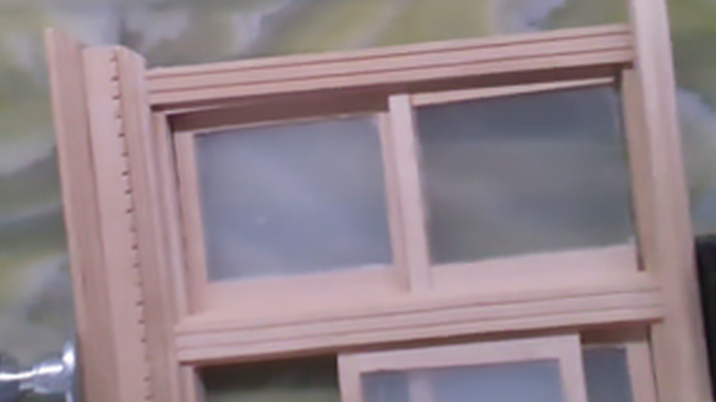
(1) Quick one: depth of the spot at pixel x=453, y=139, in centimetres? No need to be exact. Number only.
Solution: 26
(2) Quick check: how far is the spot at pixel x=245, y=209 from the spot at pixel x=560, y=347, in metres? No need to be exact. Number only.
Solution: 0.08
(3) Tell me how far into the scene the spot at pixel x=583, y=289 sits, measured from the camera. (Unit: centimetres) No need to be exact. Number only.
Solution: 25
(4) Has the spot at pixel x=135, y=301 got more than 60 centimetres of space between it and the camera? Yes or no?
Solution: No
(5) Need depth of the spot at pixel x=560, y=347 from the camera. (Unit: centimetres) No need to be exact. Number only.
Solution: 25
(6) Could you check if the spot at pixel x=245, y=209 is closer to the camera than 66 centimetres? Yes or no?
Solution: Yes
